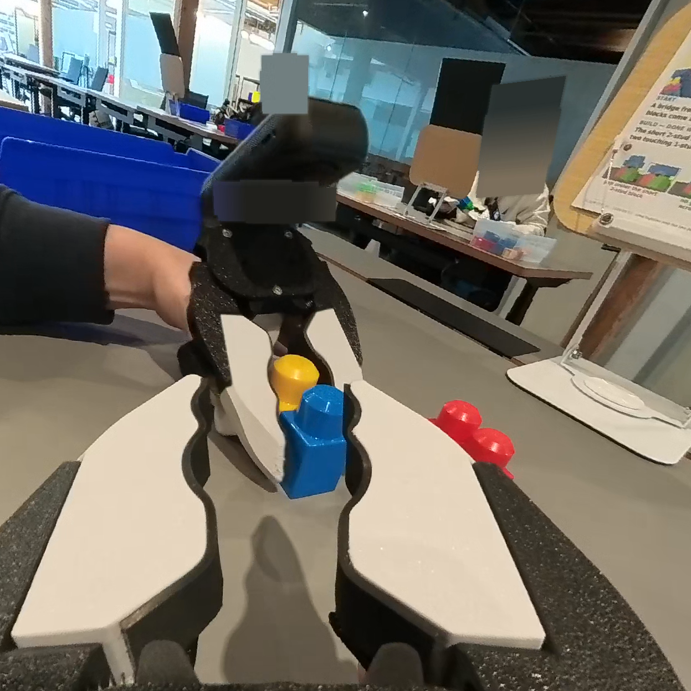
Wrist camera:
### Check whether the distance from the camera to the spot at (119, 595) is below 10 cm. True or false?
true

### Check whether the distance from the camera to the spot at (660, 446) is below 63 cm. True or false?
true

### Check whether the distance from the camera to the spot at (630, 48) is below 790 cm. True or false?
true

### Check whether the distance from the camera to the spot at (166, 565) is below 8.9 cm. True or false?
true

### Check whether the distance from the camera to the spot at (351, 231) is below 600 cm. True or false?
true

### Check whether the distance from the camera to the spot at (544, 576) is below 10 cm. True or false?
true

